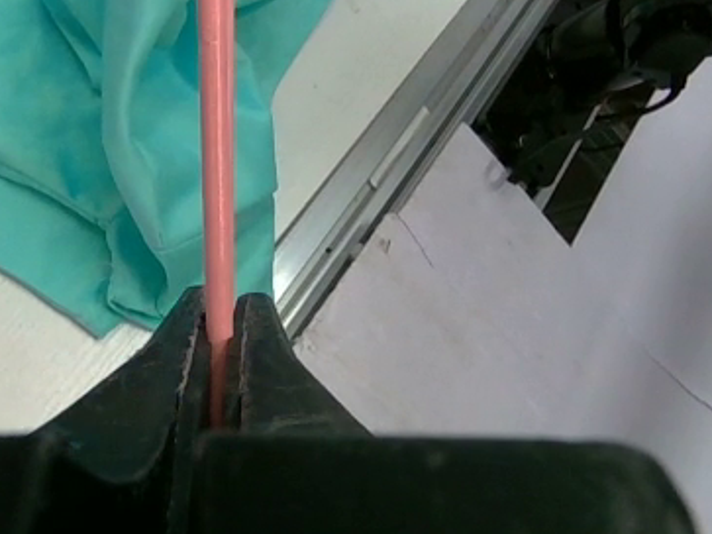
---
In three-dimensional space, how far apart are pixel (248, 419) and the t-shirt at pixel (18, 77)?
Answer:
Around 333 millimetres.
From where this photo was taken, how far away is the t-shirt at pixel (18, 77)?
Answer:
Around 359 millimetres.
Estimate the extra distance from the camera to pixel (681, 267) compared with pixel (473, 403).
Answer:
Around 138 millimetres.
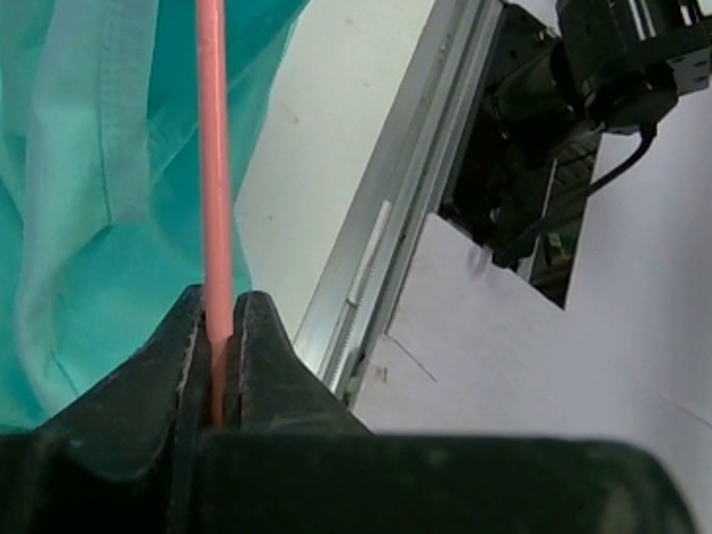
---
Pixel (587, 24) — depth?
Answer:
Around 444 millimetres.
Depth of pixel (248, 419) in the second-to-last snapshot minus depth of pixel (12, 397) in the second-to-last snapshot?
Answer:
Around -255 millimetres.
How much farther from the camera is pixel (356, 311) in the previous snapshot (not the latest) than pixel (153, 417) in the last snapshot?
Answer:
365 millimetres.
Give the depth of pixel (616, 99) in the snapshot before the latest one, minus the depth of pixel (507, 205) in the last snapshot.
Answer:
93 millimetres.
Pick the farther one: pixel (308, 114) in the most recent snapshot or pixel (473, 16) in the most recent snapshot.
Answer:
Pixel (473, 16) in the most recent snapshot.
